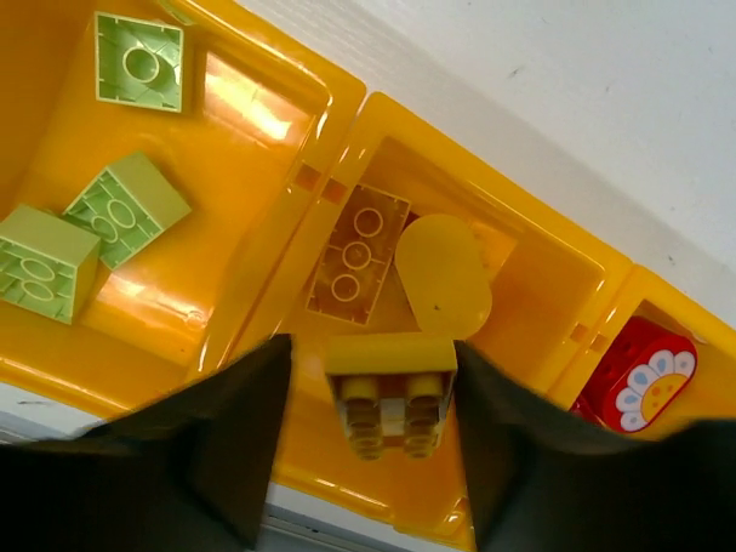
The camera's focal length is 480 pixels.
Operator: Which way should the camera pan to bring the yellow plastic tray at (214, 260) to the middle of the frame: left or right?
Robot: left
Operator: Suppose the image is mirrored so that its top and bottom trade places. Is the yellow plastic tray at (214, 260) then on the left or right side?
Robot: left
